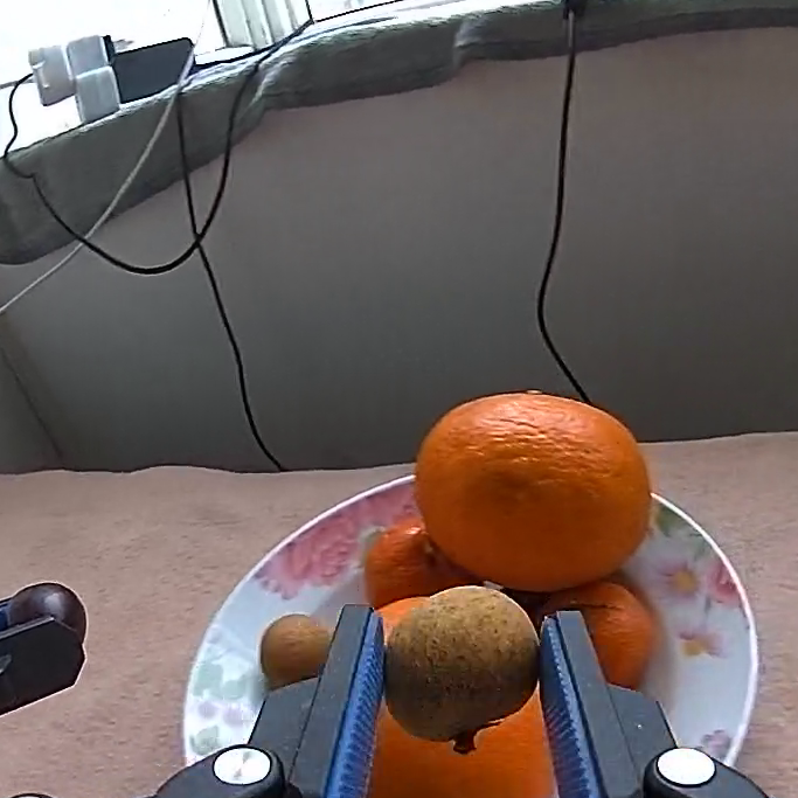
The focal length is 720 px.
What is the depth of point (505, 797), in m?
0.16
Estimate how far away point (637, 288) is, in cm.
41.3
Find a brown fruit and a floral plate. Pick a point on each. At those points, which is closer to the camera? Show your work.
Brown fruit: at (464, 651), depth ≈ 11.6 cm
Floral plate: at (705, 667), depth ≈ 19.2 cm
Compare the depths: 11.6 < 19.2
Answer: brown fruit
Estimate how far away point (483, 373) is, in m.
0.47
